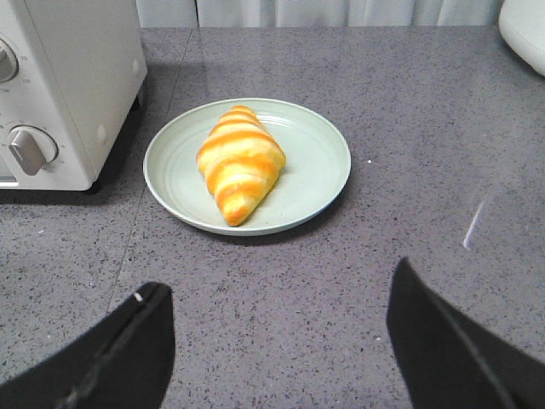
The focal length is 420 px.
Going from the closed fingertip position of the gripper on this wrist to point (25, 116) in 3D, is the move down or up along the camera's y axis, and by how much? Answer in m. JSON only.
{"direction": "up", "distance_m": 0.090}

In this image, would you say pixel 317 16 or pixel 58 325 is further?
pixel 317 16

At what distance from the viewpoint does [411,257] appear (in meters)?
0.351

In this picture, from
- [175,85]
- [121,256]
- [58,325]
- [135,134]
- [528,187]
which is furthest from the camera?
[175,85]

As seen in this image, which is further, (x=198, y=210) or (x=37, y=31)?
(x=198, y=210)

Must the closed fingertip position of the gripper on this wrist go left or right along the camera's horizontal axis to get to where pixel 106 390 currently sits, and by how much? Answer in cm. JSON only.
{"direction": "left", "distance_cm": 3.2}

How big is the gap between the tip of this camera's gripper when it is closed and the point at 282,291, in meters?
0.216

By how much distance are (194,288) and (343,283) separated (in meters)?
0.118

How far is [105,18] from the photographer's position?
38.4cm

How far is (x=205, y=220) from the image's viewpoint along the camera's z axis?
1.219 feet

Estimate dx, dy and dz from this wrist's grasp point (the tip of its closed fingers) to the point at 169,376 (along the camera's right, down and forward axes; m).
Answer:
(-0.030, 0.016, -0.004)

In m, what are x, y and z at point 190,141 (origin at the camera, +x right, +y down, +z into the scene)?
(-0.085, -0.057, 0.447)

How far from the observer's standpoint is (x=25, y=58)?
0.280 metres

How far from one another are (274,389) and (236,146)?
202 mm

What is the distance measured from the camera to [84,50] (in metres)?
0.346

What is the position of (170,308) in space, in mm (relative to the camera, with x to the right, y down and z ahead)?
(-27, 31, 115)

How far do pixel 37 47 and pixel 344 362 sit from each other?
0.295m

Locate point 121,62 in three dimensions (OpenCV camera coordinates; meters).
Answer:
(-0.149, -0.132, 0.423)

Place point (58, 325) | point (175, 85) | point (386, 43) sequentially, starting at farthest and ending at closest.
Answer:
1. point (386, 43)
2. point (175, 85)
3. point (58, 325)

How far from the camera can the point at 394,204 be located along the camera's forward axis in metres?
0.396

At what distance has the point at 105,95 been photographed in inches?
15.17

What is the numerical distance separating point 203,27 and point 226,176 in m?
0.405

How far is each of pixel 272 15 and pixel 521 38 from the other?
0.353 metres

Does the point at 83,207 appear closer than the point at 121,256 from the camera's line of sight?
No

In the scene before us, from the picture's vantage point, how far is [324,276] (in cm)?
33.8

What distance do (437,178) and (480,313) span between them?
0.150m

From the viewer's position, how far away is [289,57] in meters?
0.606
